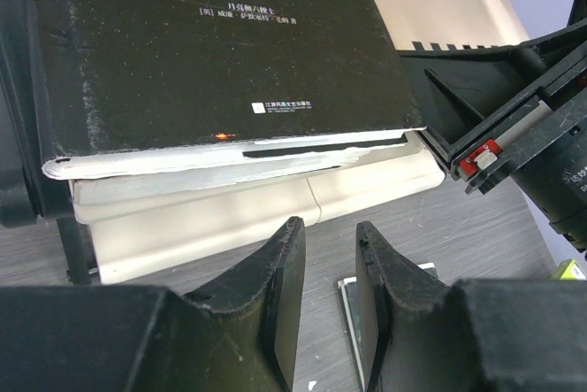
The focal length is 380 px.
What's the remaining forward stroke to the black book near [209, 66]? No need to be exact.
4 cm

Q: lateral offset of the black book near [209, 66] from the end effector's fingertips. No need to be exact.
left 4 cm

